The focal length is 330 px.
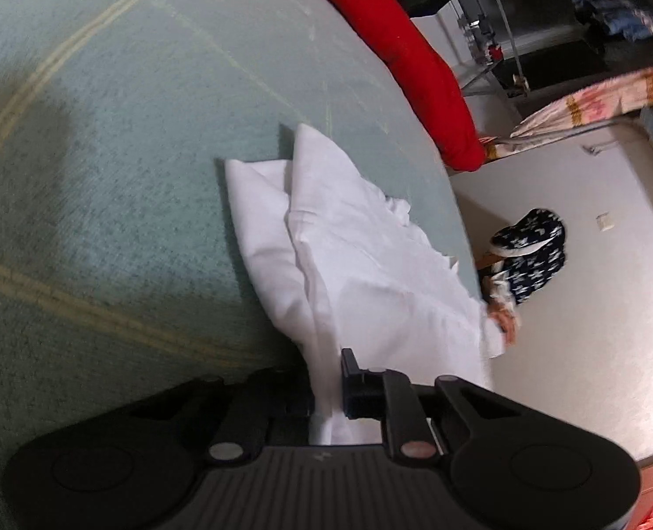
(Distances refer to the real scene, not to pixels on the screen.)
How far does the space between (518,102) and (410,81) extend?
5.976 ft

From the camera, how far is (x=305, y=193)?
0.456 ft

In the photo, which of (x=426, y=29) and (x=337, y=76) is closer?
(x=337, y=76)

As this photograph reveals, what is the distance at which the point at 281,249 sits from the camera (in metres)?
0.120

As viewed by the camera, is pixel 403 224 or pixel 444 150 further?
pixel 444 150

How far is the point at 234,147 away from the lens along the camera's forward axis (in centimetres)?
11.8

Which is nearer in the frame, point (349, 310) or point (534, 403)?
point (349, 310)

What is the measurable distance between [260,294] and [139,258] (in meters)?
0.045

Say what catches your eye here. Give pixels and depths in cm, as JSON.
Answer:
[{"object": "dark patterned slipper", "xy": [534, 259], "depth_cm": 122.5}, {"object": "floor", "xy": [589, 311], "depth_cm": 124.4}, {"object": "white shirt", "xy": [361, 268], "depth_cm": 16.5}]

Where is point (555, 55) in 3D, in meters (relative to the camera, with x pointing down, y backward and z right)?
(-1.704, -1.705, 1.835)

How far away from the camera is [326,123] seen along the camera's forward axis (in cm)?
20.1

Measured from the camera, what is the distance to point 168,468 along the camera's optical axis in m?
0.049

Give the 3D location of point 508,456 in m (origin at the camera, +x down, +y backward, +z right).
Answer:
(0.039, -0.051, 0.038)

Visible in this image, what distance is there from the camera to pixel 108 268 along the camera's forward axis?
0.067 metres

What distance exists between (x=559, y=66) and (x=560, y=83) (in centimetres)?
22.2

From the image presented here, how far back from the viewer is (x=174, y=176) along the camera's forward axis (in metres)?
0.091

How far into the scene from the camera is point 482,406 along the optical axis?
74 millimetres

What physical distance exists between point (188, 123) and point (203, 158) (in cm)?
1.5
